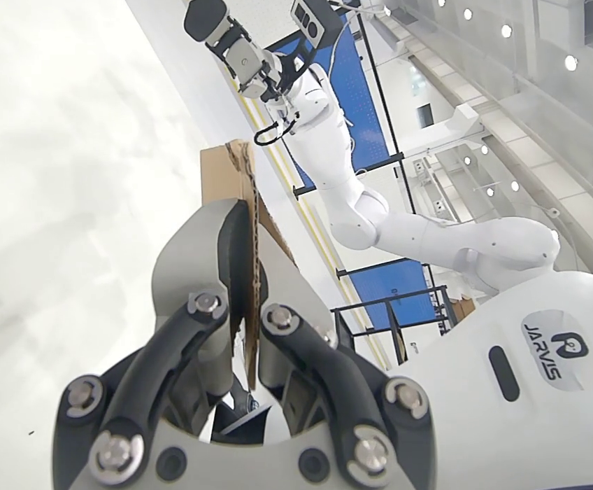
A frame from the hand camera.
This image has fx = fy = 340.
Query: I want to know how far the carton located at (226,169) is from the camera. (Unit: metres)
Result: about 0.135 metres
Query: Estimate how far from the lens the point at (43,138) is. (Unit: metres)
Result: about 0.326 metres
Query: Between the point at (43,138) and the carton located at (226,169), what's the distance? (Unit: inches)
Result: about 12.9 inches
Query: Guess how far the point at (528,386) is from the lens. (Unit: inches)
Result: about 16.1 inches
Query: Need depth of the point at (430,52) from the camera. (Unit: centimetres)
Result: about 583.5 centimetres
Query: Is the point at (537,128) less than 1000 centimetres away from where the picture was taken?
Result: yes
